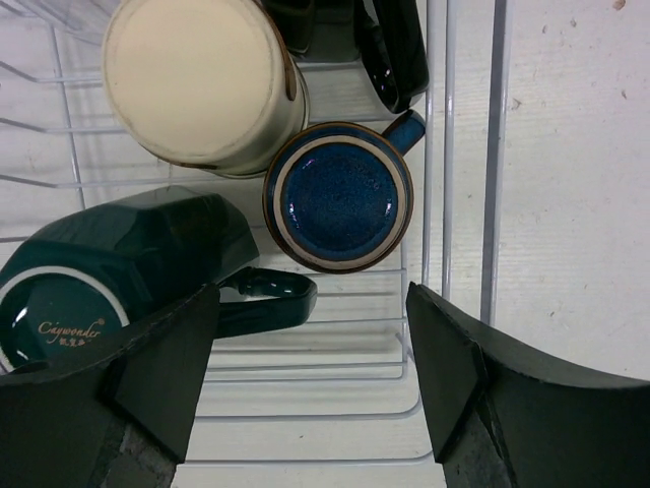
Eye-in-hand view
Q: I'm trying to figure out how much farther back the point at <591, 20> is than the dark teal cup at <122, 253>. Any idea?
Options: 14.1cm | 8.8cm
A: 8.8cm
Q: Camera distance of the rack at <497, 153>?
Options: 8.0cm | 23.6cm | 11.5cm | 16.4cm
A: 23.6cm
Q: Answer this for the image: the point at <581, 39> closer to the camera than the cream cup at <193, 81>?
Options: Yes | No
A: No
